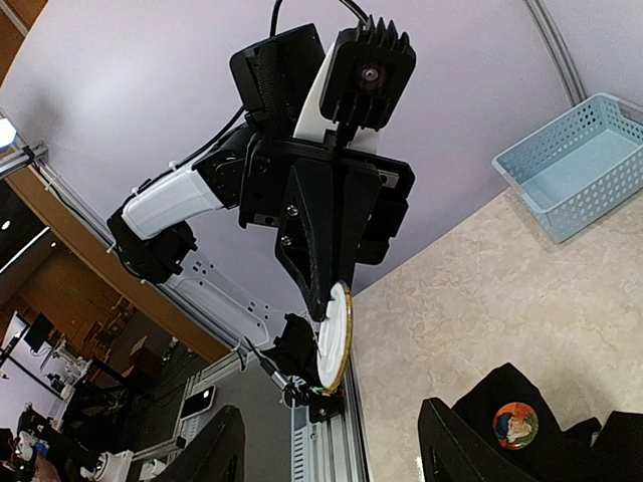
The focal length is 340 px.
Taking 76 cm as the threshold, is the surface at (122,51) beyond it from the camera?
No.
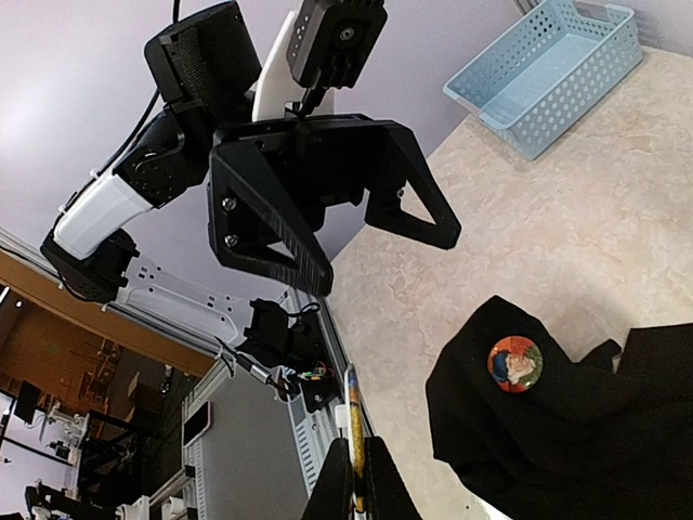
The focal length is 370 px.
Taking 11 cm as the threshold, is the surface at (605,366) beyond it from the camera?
Yes.
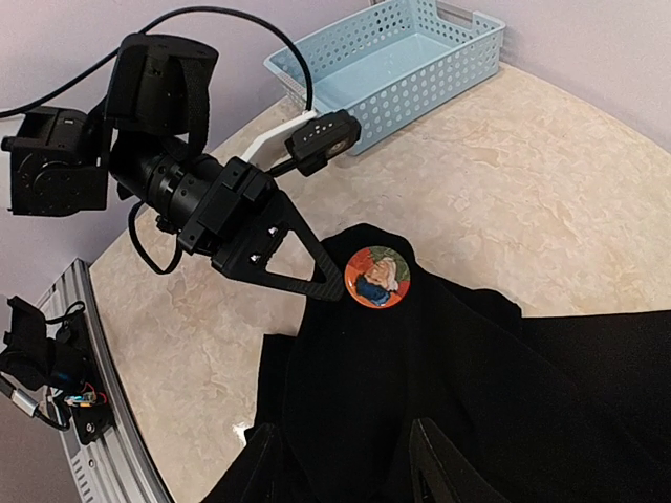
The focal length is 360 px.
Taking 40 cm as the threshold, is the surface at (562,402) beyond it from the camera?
No.
